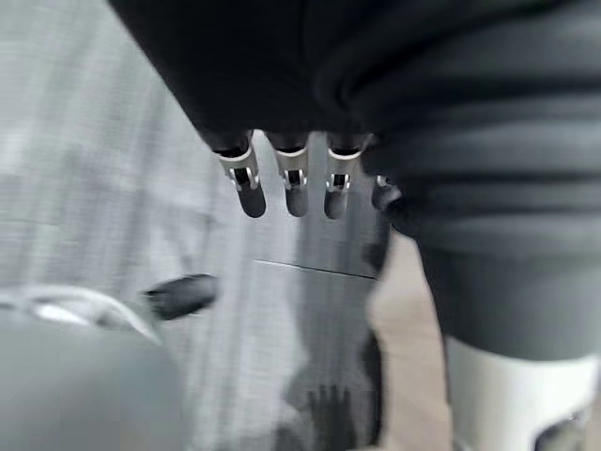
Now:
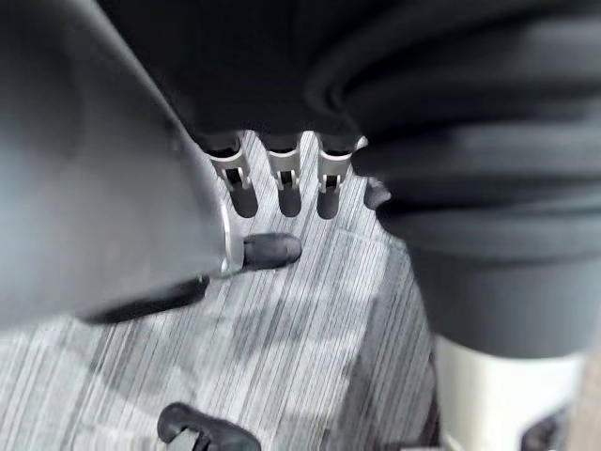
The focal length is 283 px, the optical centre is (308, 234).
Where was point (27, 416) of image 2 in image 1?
out of view
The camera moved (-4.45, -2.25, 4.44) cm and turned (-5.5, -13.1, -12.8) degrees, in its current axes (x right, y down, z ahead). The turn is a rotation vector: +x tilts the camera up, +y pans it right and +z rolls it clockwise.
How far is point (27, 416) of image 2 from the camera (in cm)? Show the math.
Same point in image 1: out of view, so can't triangulate
Estimated depth ≈ 51.1 cm
